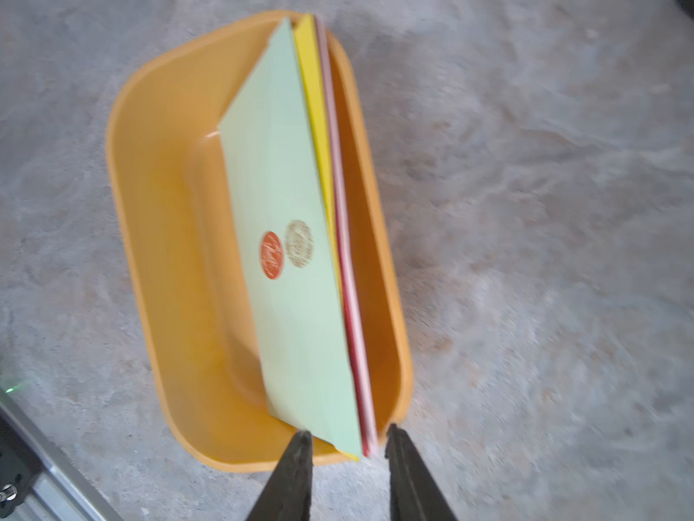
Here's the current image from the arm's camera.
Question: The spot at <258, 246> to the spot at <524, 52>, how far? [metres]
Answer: About 0.226 m

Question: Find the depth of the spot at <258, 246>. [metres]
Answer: About 0.207 m

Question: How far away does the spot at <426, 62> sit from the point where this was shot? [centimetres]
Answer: About 22.4 cm

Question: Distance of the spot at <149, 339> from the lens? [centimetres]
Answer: About 19.9 cm

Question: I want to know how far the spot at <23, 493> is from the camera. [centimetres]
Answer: About 28.5 cm

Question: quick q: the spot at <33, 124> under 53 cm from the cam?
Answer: Yes

